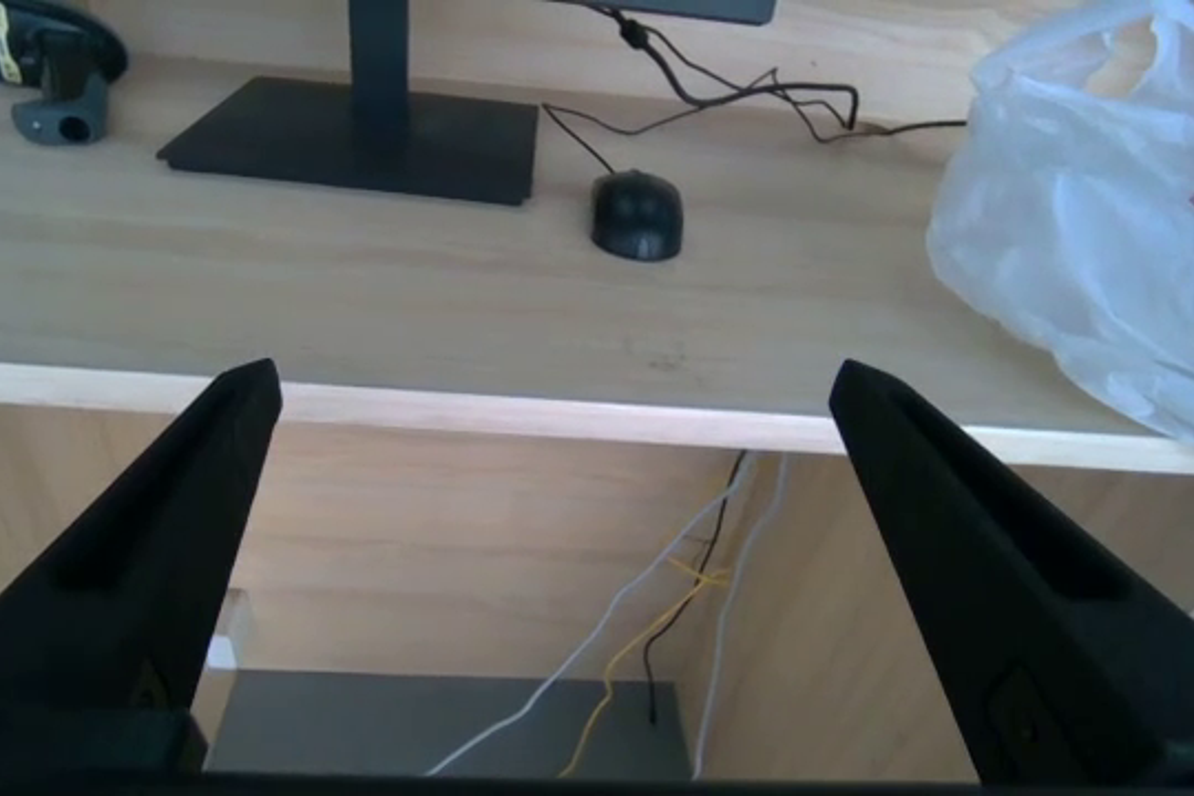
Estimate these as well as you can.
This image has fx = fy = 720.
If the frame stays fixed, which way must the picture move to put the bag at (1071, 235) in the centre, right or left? left
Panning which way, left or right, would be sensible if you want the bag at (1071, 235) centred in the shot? right
